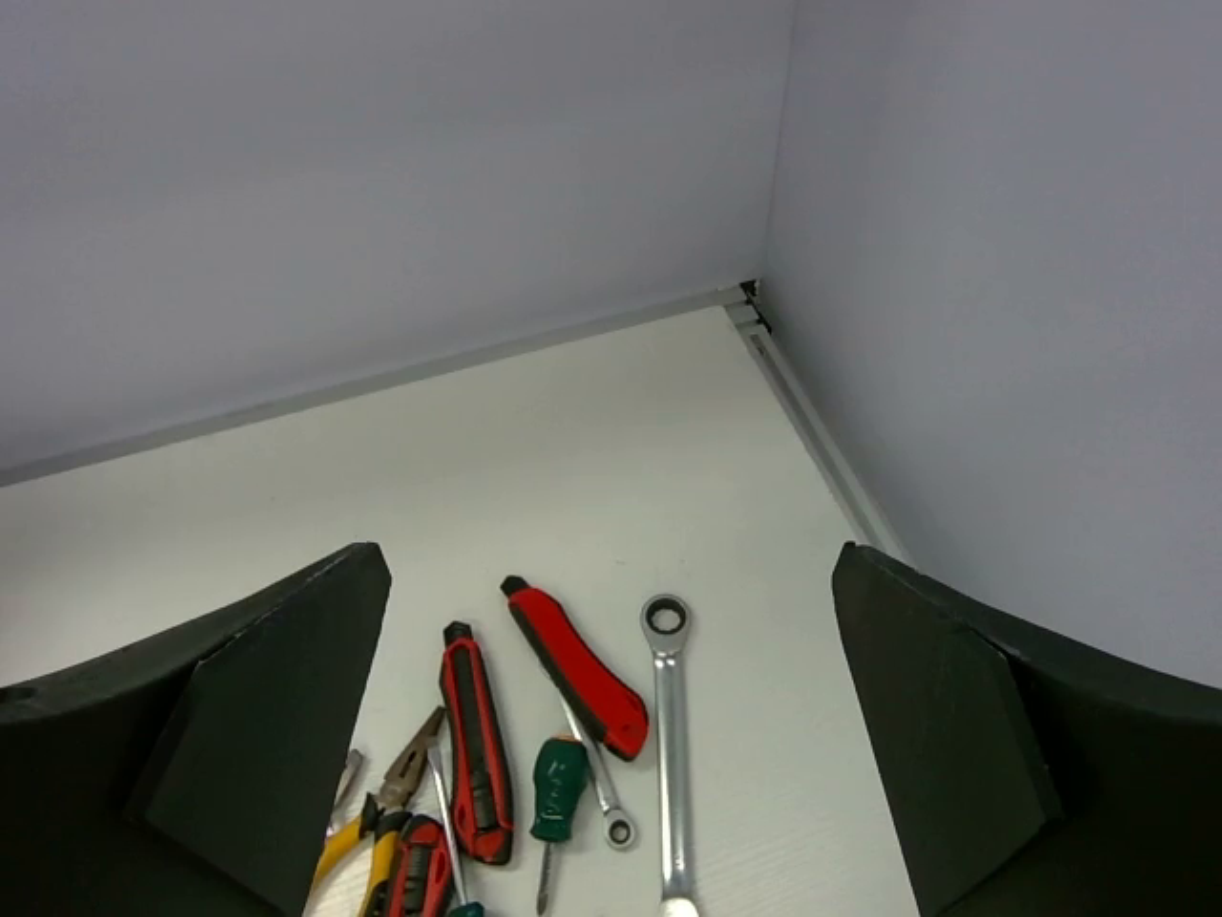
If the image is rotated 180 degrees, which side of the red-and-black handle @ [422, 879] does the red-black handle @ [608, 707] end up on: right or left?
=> Left.
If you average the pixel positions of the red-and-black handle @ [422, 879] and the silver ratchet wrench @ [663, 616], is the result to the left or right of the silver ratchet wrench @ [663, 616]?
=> Left.
